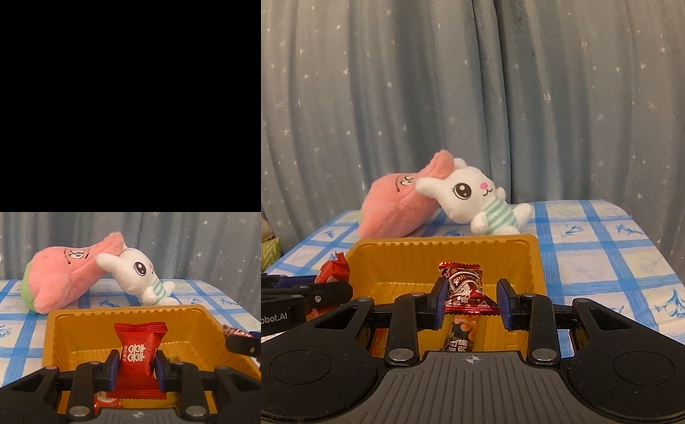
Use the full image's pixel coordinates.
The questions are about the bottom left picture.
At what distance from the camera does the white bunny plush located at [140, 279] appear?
364 mm
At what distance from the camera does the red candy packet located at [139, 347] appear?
143 mm
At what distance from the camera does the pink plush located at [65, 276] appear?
352 mm
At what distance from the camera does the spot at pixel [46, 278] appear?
336 mm
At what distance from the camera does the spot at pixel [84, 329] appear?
298 mm
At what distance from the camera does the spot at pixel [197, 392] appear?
73 mm
